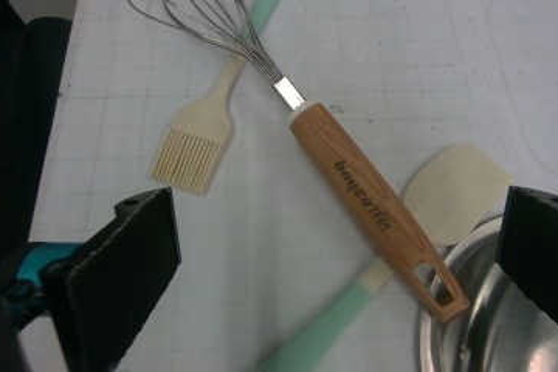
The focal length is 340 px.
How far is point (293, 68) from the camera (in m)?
0.209
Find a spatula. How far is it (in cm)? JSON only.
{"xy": [461, 179], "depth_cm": 18.9}
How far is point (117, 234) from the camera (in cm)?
6.8
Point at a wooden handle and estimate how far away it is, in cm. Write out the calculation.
Location: (357, 182)
Opposite edges: (305, 110), (455, 316)
Span in the image = √((455 - 305)² + (316 - 110)²) = 255 px
True span ≈ 11.8 cm
Distance = focal length · true span / span in the image = 340 · 11.8 / 255 = 15.7 cm
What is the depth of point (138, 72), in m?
0.202
